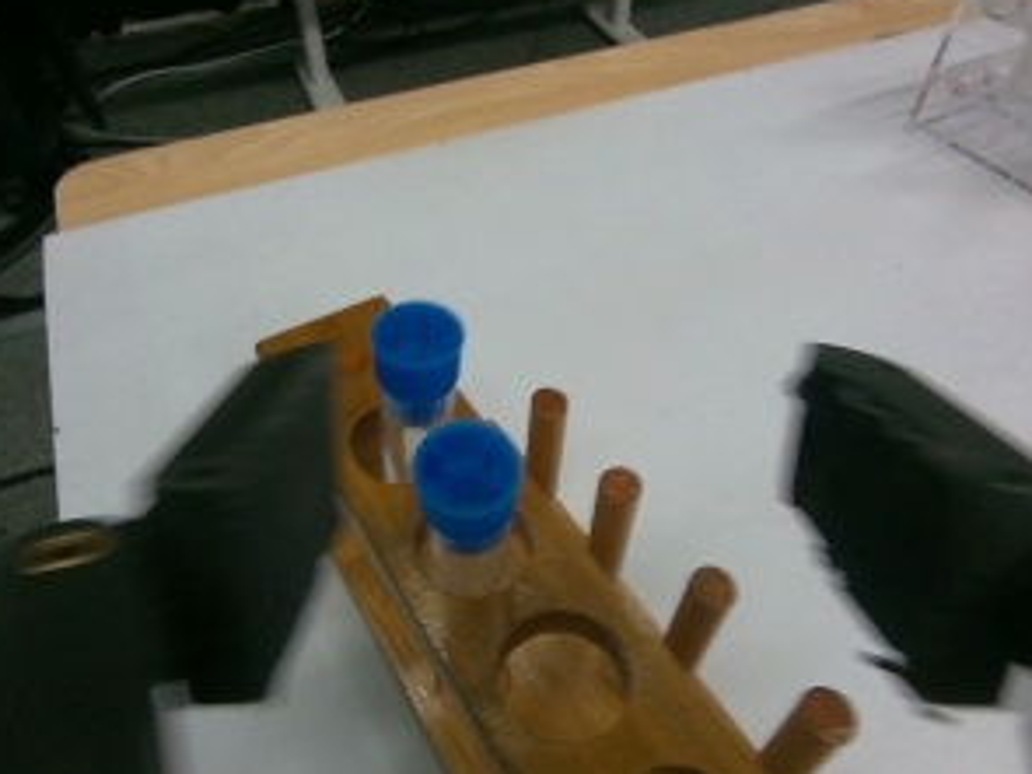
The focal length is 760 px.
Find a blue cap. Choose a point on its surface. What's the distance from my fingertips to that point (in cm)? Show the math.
Where the fingertips would meet: at (561, 422), depth ≈ 11.4 cm
Blue cap: at (467, 464), depth ≈ 11.8 cm
Ahead = object depth − fingertip depth = 11.8 − 11.4 = 0.4 cm
Right of the fingertips ≈ -1.4 cm
Down from the fingertips ≈ 0.7 cm
Distance = √(ahead² + right² + down²) = √(0.4² + (-1.4)² + 0.7²) = 1.6 cm
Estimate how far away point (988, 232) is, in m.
0.351
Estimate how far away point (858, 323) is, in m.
0.312
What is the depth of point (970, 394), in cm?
28.5
